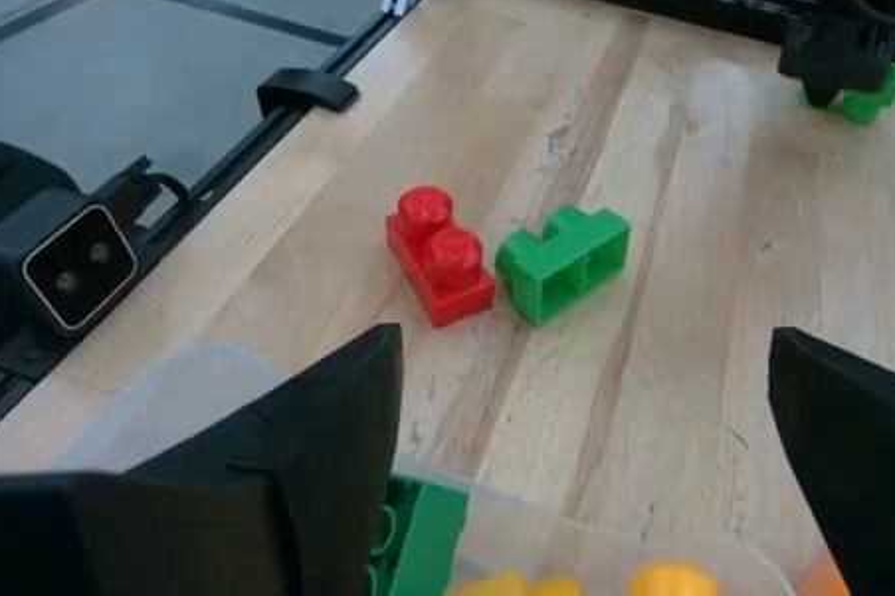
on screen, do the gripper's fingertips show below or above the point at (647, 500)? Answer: above
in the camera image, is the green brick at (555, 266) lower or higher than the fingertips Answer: higher
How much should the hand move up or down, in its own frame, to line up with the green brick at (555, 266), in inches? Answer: down: 2.3 in
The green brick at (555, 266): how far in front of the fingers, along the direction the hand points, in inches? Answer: about 6.9 in
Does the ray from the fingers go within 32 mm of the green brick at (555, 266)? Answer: nope
